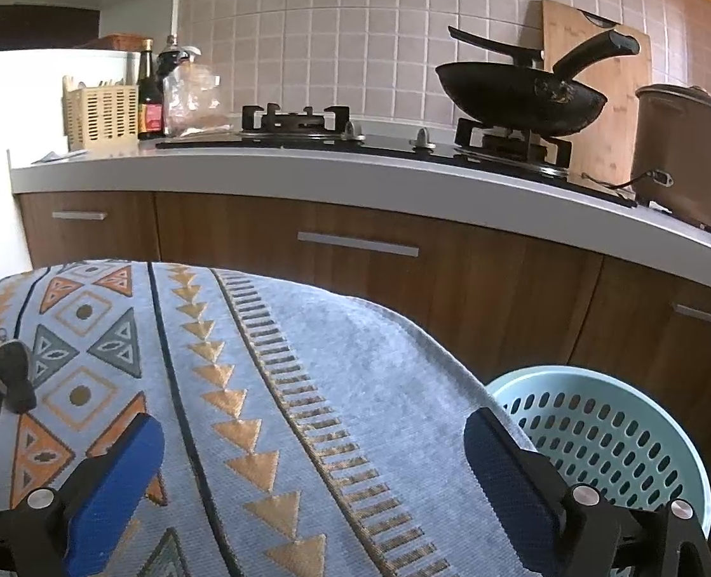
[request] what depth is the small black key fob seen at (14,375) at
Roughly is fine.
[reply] Approximately 18 centimetres
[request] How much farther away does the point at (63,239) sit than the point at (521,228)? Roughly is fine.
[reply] Approximately 17 centimetres
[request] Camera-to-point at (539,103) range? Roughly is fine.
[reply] Approximately 48 centimetres
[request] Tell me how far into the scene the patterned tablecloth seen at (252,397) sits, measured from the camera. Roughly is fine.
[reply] Approximately 22 centimetres
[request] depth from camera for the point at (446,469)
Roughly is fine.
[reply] Approximately 20 centimetres
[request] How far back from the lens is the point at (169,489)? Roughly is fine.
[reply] Approximately 16 centimetres
